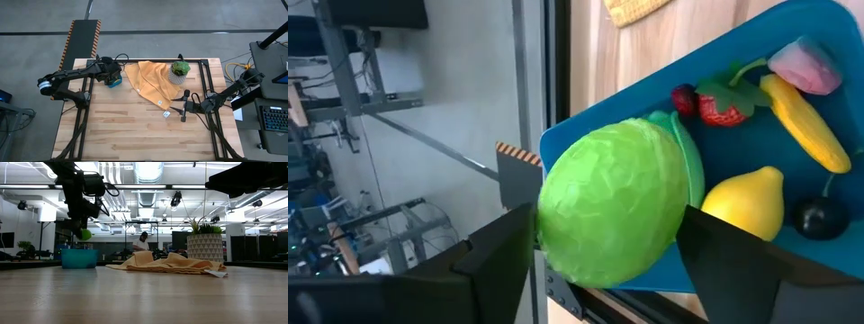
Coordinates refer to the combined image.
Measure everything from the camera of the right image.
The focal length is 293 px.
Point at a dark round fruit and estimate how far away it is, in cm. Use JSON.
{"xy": [819, 217], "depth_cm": 15.2}
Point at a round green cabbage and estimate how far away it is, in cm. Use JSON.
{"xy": [613, 214], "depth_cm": 8.2}
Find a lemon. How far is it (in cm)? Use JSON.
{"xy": [745, 206], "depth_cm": 15.6}
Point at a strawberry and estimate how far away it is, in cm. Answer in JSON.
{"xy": [720, 103], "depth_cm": 16.5}
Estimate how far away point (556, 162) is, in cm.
9.8
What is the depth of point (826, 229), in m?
0.15
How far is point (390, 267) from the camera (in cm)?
274.6
